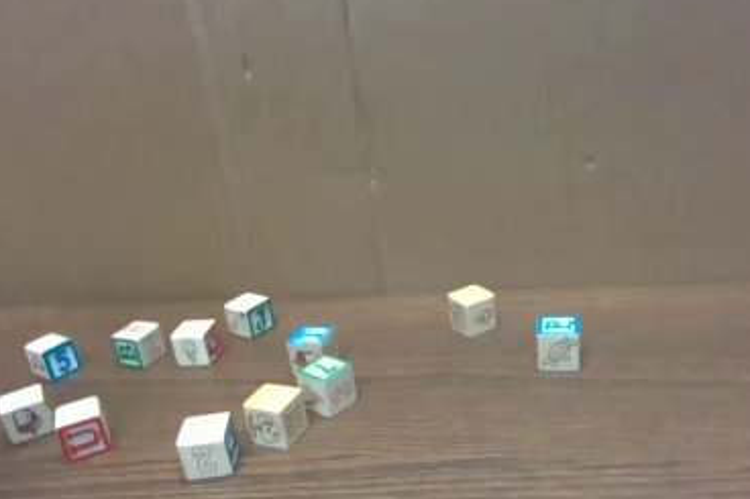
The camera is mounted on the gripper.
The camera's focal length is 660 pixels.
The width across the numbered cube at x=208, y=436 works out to 3.6cm.
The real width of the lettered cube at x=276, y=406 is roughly 3.9cm.
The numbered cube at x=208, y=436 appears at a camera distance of 41.4cm.
